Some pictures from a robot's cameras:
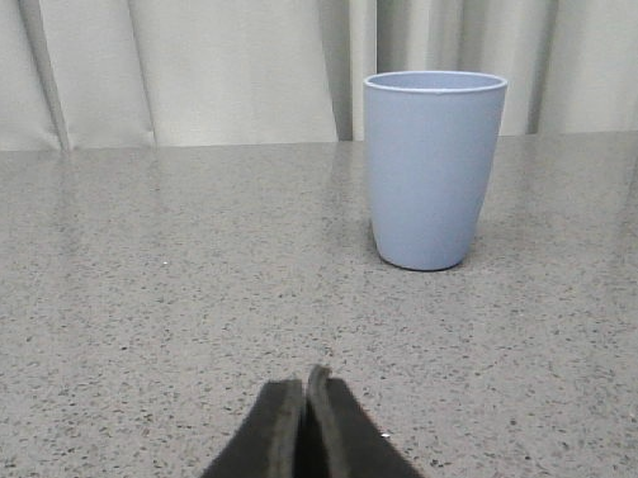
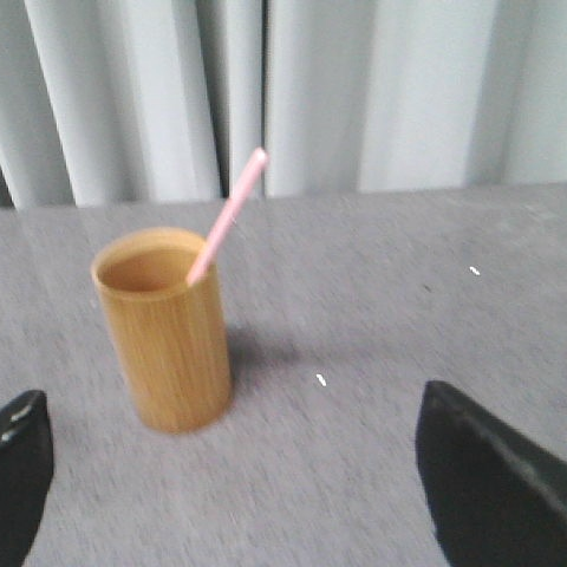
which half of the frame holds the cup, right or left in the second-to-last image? right
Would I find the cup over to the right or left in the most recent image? left
